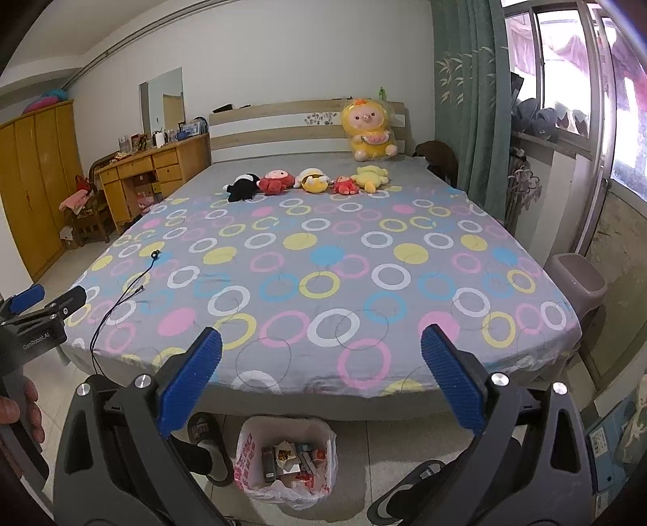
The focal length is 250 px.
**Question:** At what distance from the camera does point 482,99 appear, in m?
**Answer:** 0.981 metres.

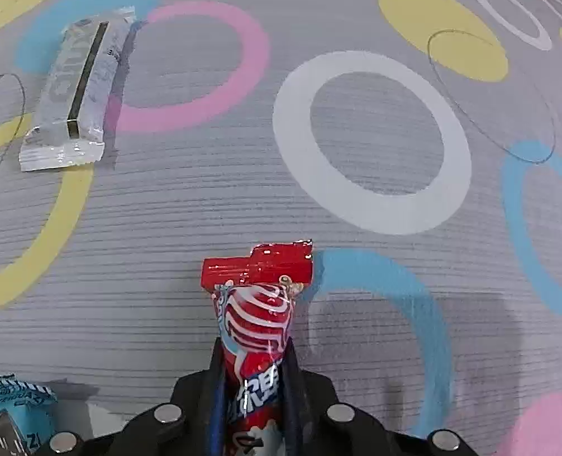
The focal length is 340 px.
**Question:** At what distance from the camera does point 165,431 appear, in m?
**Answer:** 0.065 metres.

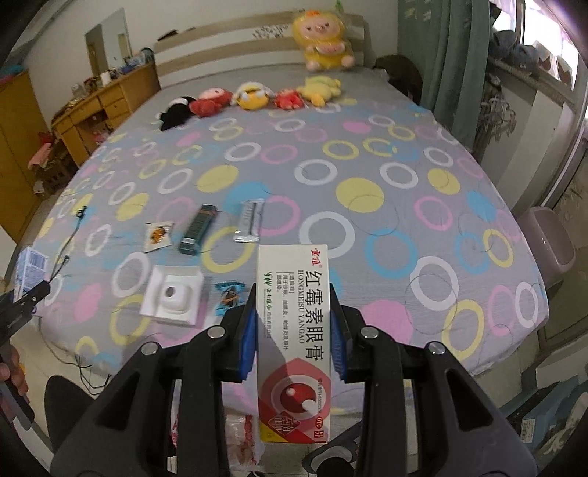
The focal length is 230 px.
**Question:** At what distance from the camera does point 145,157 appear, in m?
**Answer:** 0.673 metres.

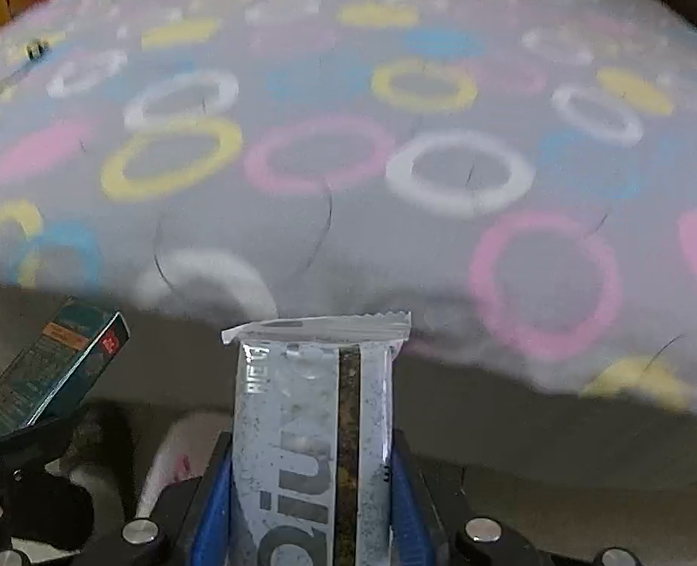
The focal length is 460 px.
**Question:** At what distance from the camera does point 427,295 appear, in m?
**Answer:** 0.252 metres.

